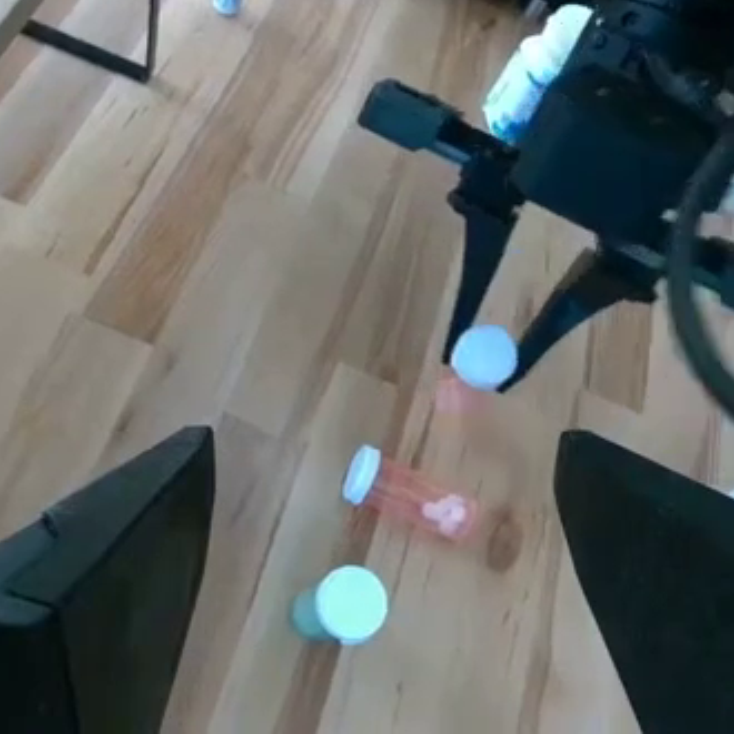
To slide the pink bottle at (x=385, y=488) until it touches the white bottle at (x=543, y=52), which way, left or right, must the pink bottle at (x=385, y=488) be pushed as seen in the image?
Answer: right
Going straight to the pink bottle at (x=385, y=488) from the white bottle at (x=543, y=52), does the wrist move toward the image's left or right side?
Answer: left
